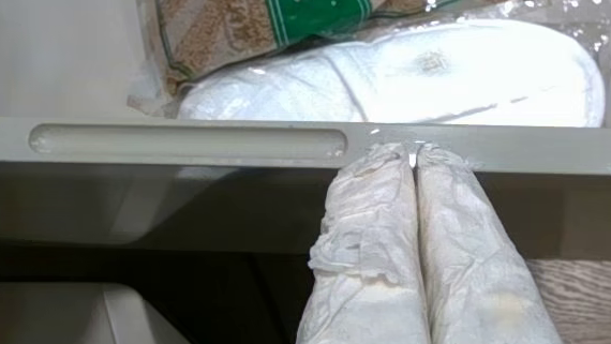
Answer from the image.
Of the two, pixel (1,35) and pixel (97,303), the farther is pixel (97,303).
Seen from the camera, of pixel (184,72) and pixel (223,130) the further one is pixel (184,72).
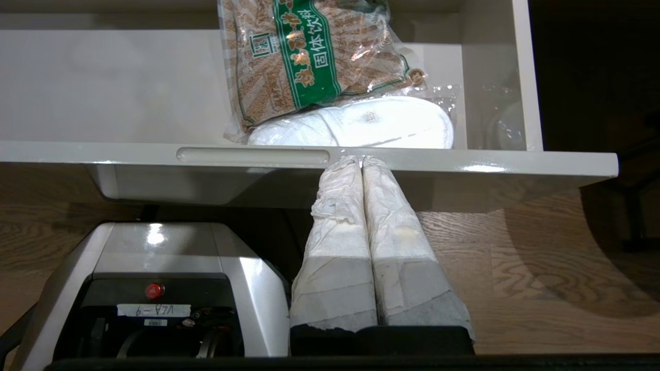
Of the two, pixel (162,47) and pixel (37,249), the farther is pixel (37,249).
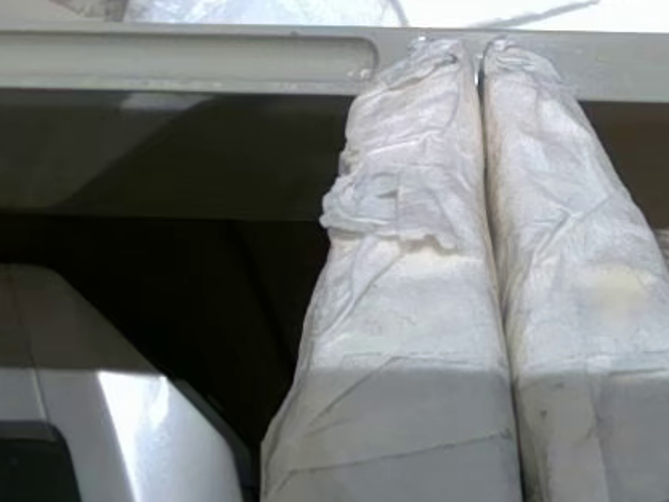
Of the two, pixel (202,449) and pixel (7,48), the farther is pixel (202,449).
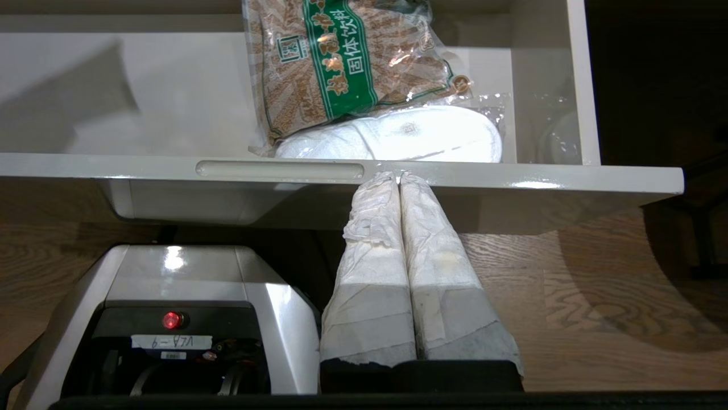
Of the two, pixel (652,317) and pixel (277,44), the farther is pixel (652,317).
